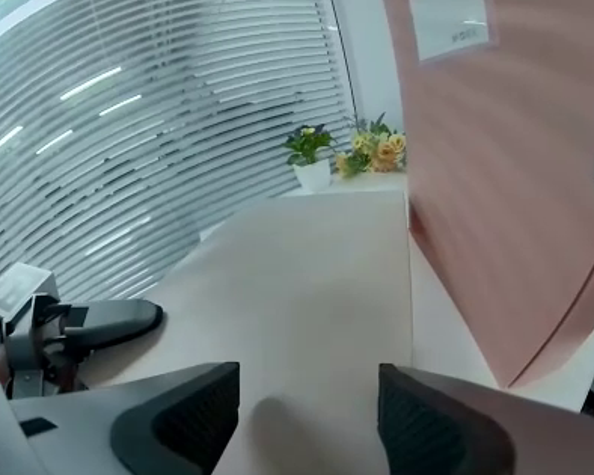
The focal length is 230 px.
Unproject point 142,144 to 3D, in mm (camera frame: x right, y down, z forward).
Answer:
(-331, -203, 425)

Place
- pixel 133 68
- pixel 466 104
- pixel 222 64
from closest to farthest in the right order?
pixel 466 104
pixel 133 68
pixel 222 64

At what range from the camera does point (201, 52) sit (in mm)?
412

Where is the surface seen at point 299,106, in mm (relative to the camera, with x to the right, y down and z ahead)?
(4, -344, 558)

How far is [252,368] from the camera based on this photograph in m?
0.104

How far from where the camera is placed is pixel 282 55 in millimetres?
492

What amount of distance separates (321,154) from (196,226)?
34.1 cm

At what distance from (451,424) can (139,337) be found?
19.2cm

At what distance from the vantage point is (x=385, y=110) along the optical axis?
62.0 centimetres

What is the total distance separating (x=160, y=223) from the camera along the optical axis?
19.51 inches

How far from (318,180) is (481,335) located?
44.0 centimetres

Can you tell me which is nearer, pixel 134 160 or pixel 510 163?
pixel 510 163

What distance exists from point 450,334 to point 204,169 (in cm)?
54.2

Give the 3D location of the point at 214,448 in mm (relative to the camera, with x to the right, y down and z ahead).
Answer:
(-32, 79, 64)

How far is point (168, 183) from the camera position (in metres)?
0.477

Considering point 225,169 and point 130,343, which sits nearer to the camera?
point 130,343

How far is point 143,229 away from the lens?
18.91 inches

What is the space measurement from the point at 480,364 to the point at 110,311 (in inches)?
11.44

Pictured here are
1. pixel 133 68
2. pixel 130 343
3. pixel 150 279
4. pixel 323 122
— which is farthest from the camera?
pixel 323 122

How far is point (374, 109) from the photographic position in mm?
605

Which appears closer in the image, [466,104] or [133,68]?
[466,104]

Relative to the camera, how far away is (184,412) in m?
0.053

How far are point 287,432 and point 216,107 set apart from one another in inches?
22.58
